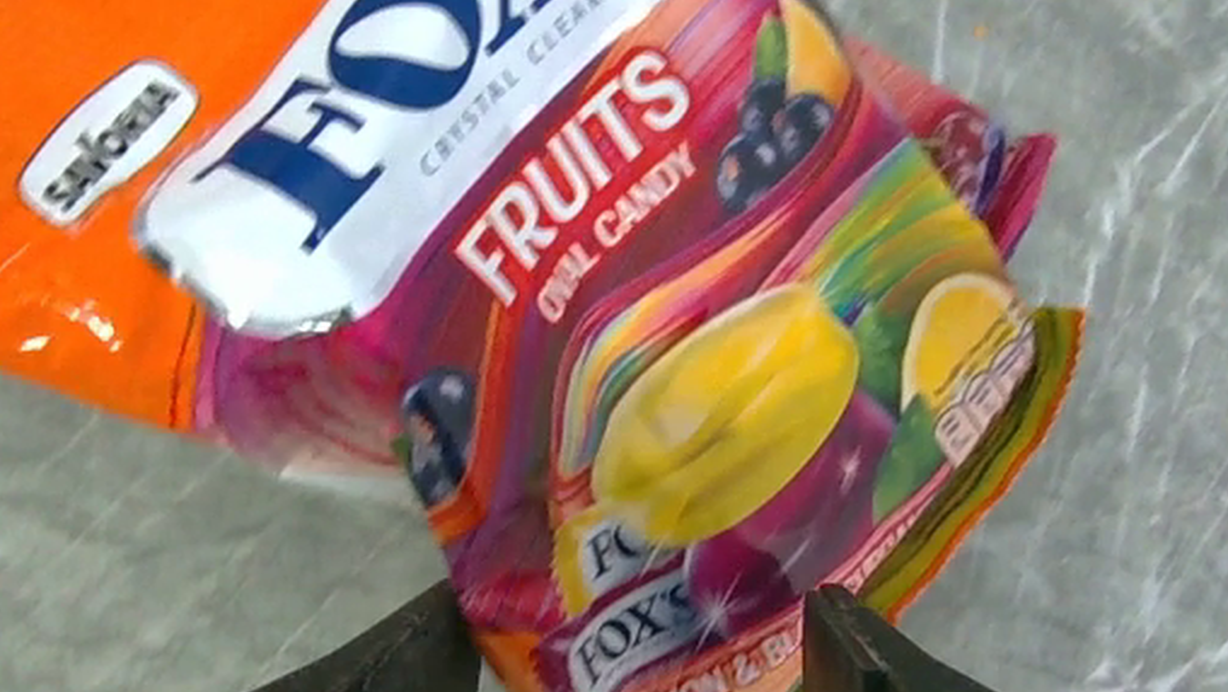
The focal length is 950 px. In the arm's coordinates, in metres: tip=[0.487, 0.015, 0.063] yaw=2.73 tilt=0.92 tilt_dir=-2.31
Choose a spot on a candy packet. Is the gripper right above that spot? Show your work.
Candy packet: pixel (564, 298)
Spot straight below the gripper: (658, 591)
Offset right in the image: about -0.018 m
Offset up in the image: about 0.042 m
Image right, in the arm's axes = (cos(yaw), sin(yaw)) = (cos(2.73), sin(2.73)) = (-0.916, 0.400)
Image up, in the arm's axes = (-sin(yaw), cos(yaw)) = (-0.400, -0.916)
Move = offset right * image right + offset up * image up = -0.018 * (-0.916, 0.400) + 0.042 * (-0.400, -0.916) = (0.000, -0.046) m
Target = tip + move = (0.487, 0.015) + (0.000, -0.046) = (0.487, -0.031) m
Length of the move = sqrt(0.000^2 + (-0.046)^2) = 0.046 m
Lined up (within 0.02 m)? 0.046 >= 0.02, so no
